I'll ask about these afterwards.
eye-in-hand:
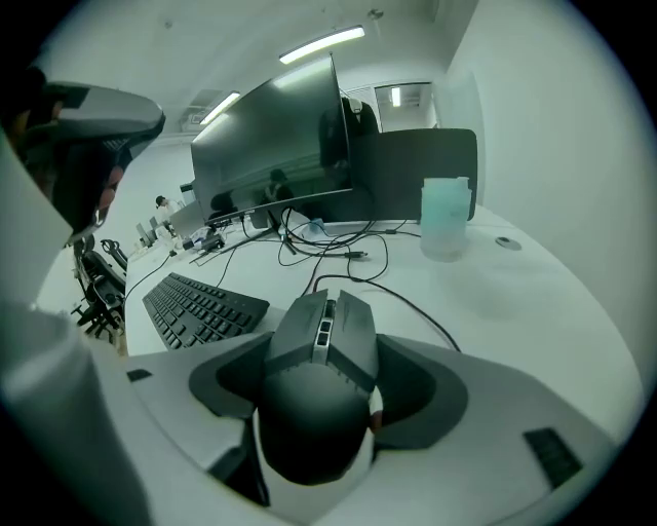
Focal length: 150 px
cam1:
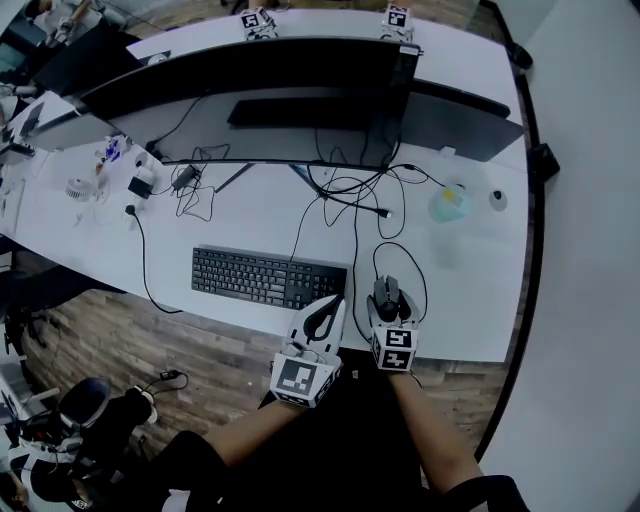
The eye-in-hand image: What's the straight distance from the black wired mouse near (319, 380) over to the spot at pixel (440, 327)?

146 millimetres

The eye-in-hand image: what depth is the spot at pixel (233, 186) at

407 millimetres

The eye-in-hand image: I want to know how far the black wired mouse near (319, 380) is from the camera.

58 millimetres

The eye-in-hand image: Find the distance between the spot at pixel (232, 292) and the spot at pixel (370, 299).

202 millimetres

